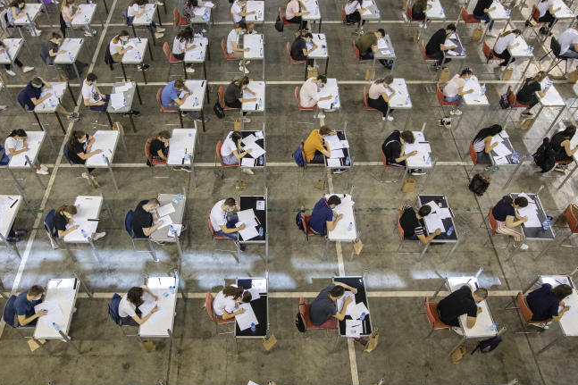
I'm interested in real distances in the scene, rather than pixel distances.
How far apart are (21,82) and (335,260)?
9.80 m

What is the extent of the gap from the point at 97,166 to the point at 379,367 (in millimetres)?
6380

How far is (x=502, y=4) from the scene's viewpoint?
1411 centimetres

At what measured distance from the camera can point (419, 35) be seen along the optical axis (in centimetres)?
1374

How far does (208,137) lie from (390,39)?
6477 millimetres

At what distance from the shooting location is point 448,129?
1156cm

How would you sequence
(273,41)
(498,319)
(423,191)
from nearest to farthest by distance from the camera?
(498,319) → (423,191) → (273,41)

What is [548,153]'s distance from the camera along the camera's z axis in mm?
9768

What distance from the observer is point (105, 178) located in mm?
10224

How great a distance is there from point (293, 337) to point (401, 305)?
2.06 metres

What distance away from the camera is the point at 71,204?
31.6 ft

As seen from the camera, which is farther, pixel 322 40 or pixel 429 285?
pixel 322 40

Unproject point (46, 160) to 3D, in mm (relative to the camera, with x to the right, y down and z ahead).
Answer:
(-5700, -753, 10525)

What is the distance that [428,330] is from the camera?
8.32 m

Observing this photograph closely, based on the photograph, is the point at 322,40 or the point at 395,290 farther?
the point at 322,40

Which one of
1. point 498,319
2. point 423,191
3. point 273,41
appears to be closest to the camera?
point 498,319

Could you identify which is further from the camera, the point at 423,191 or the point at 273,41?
the point at 273,41

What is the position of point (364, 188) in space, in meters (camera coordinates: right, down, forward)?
(1.61, -0.10, 10.27)

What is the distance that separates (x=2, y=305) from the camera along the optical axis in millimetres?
8240

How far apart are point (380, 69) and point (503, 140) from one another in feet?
14.4

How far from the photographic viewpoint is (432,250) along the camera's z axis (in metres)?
9.34

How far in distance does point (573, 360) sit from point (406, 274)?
295 centimetres

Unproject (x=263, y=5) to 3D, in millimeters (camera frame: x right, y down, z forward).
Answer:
(-728, -5110, 12728)
